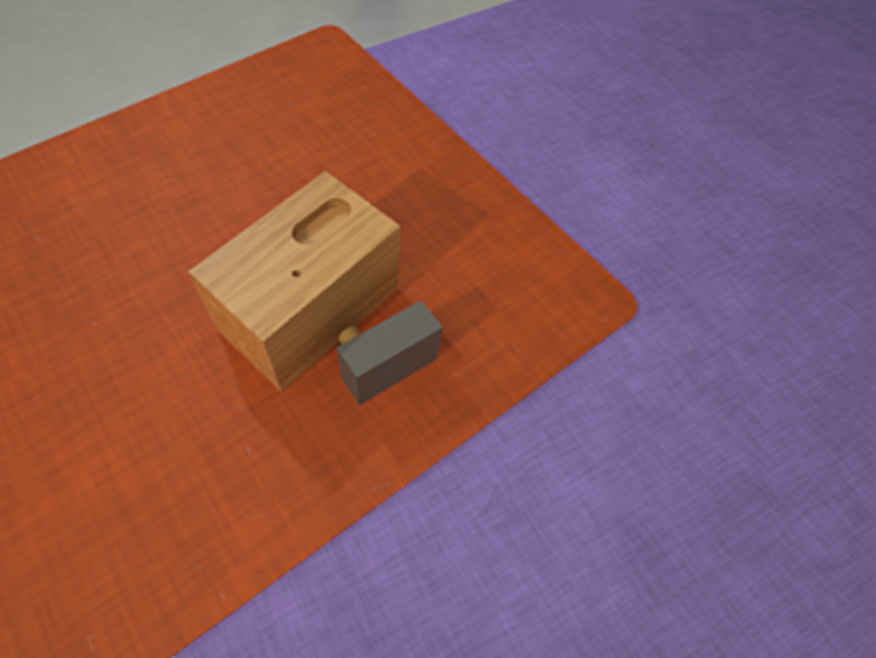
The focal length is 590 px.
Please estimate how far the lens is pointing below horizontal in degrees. 61
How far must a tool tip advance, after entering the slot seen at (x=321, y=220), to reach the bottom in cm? 1
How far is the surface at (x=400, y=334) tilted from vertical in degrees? 90
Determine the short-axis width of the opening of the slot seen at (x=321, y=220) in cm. 2
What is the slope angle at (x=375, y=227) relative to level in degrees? 0
